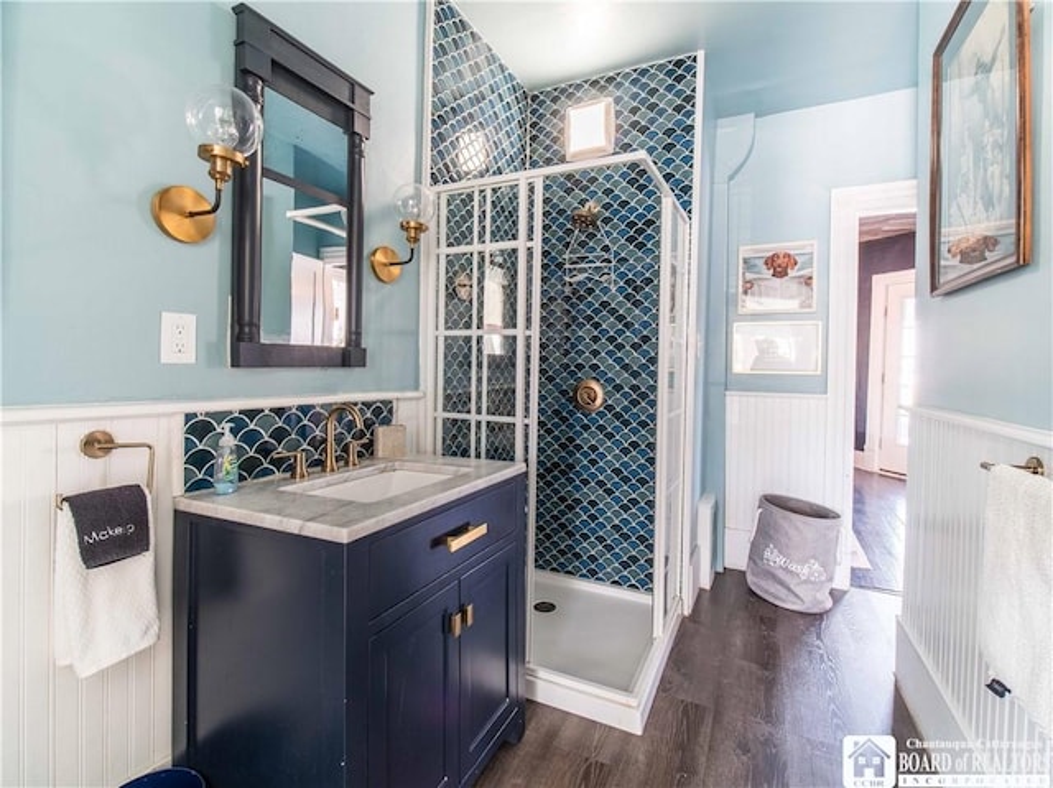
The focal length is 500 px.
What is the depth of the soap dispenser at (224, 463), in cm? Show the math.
Endpoints: (225, 423), (225, 494)
Real size ≈ 17.3 cm
Size in pixels = 494 - 423 = 71 px
Depth = focal length · real size / size in pixels = 500 · 17.3 / 71 = 121.8 cm
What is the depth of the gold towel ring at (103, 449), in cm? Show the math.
Endpoints: (56, 506), (152, 444)
Real size ≈ 23.8 cm
Size in pixels = √((152 - 56)² + (506 - 444)²) = 114 px
Depth = focal length · real size / size in pixels = 500 · 23.8 / 114 = 104.4 cm
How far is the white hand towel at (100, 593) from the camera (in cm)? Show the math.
Endpoints: (96, 489), (108, 668)
Real size ≈ 36.5 cm
Size in pixels = √((108 - 96)² + (668 - 489)²) = 179 px
Depth = focal length · real size / size in pixels = 500 · 36.5 / 179 = 102.0 cm
